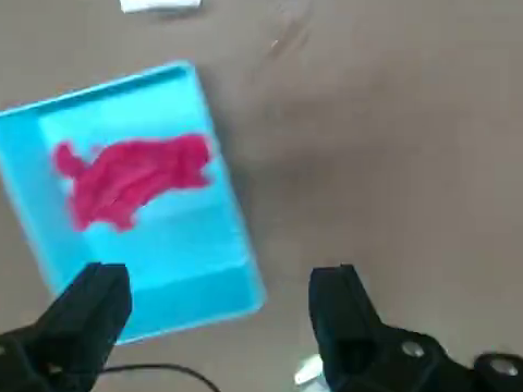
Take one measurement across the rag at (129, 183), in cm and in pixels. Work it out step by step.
True span ≈ 18.1 cm
Opposite edges: (72, 188), (208, 178)
Span in the image = √((208 - 72)² + (188 - 178)²) = 136 px
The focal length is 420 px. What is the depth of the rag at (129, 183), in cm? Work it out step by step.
Depth = focal length × true span / span in the image = 420 × 18.1 / 136 = 55.9 cm
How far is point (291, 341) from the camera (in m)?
0.665
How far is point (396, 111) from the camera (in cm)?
57.3
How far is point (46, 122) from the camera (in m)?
0.562
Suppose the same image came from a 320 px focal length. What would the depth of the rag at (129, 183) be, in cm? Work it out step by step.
Depth = focal length × true span / span in the image = 320 × 18.1 / 136 = 42.6 cm
